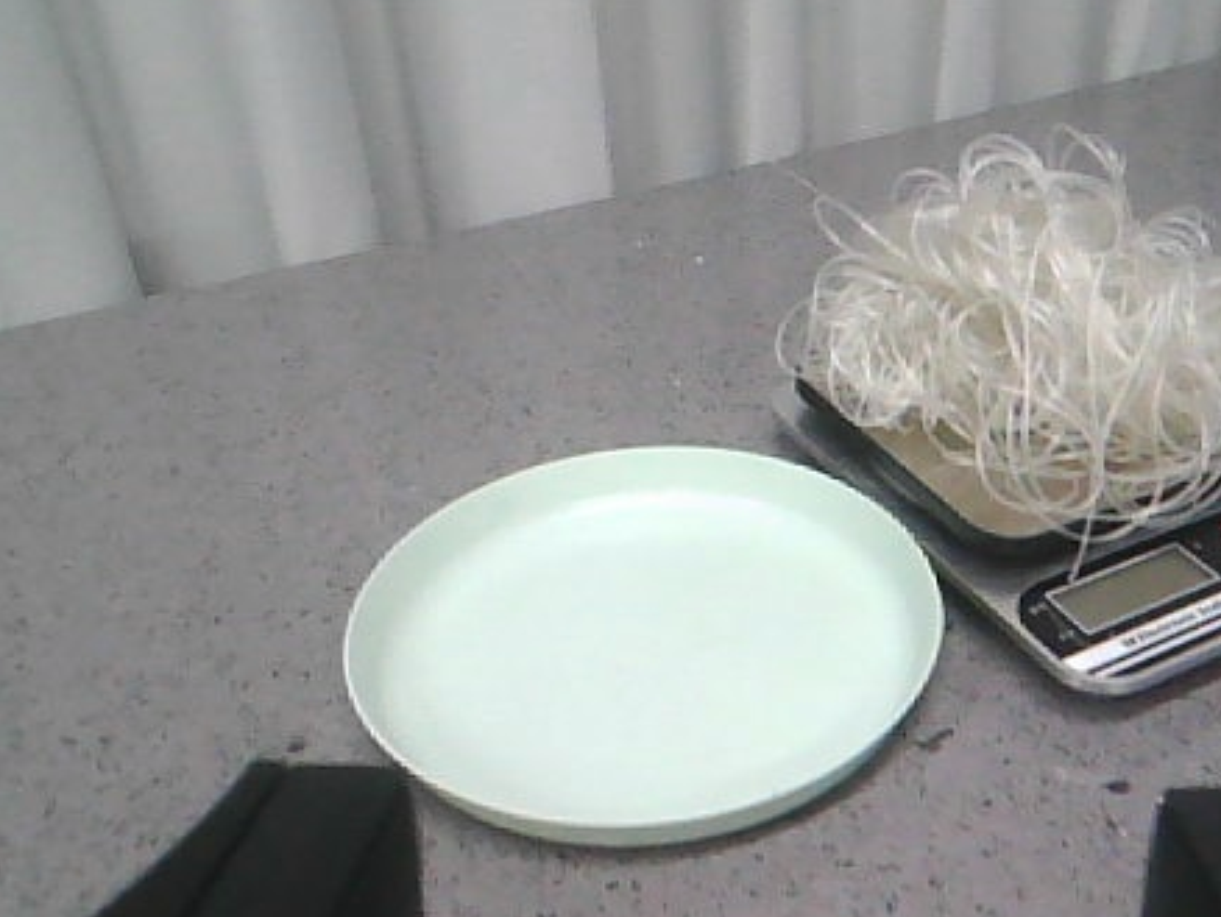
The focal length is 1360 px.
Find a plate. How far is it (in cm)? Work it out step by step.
Pixel: (656, 642)
Edge pixels: (349, 683), (941, 609)
Apparent size = √((941 - 349)² + (683 - 609)²) = 597 px
Real size ≈ 18.0 cm
Depth = focal length × real size / apparent size = 1360 × 18.0 / 597 = 41.0 cm
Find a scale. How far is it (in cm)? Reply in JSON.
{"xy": [1119, 614], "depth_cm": 42.3}
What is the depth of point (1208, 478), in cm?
47.0
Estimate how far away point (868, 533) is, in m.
0.468
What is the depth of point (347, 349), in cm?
60.9
